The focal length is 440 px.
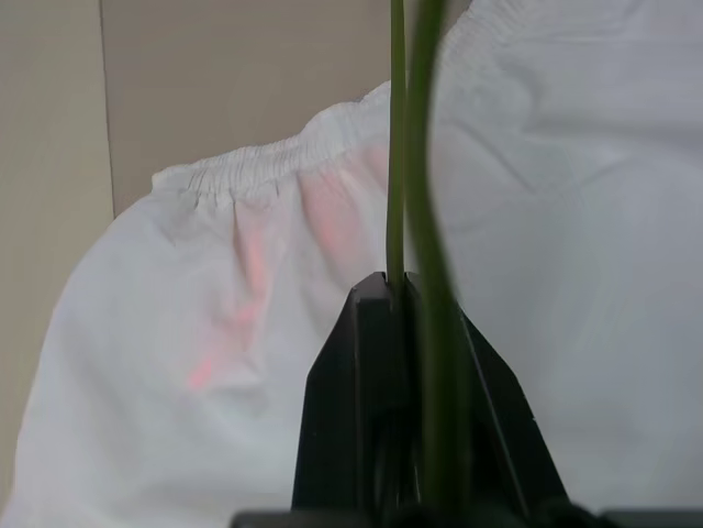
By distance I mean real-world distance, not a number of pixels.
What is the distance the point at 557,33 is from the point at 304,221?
14.8 cm

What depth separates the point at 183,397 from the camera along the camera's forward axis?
9.39 inches

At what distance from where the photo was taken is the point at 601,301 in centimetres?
17.4

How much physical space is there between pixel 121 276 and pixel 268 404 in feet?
0.401

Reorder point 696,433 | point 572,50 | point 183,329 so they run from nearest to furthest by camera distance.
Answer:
1. point 696,433
2. point 572,50
3. point 183,329

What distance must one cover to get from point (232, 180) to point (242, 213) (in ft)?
0.079

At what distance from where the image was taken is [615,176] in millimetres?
179

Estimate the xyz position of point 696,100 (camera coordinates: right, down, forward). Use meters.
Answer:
(0.141, -0.066, 0.172)

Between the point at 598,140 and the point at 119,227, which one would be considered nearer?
the point at 598,140

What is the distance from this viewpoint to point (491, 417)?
0.064 metres

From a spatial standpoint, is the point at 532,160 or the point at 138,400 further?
the point at 138,400

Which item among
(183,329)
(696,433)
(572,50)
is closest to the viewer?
(696,433)

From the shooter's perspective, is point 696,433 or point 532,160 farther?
point 532,160

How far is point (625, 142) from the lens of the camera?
0.179 m

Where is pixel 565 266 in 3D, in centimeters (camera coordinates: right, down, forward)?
(9.1, 0.1, 18.1)

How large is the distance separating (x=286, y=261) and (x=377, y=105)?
94 millimetres

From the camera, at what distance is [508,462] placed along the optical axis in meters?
0.059

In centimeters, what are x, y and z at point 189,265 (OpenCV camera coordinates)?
(-9.0, 0.0, 24.7)

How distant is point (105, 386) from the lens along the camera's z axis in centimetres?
25.6

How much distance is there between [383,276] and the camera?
95 mm

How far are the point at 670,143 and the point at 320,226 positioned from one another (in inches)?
6.17

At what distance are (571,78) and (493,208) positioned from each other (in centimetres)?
6.6

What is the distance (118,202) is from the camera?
0.319 meters
